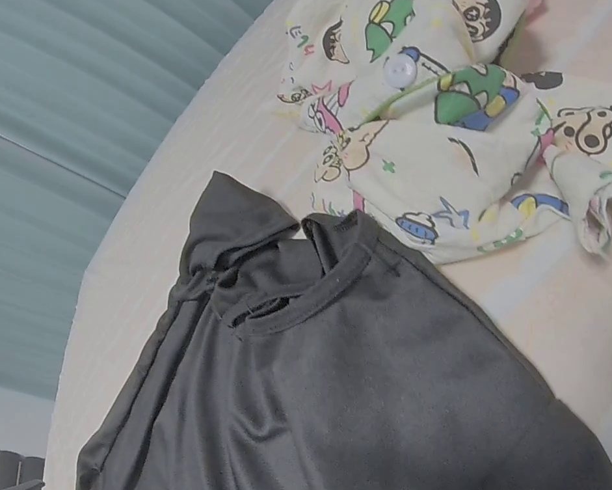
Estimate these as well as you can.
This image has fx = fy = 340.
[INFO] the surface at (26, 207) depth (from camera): 52.4 in.
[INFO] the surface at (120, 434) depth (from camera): 13.2 in.
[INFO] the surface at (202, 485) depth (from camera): 7.6 in.
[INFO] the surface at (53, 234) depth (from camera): 56.8 in.
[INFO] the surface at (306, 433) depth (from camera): 6.3 in.
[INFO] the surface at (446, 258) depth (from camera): 6.5 in.
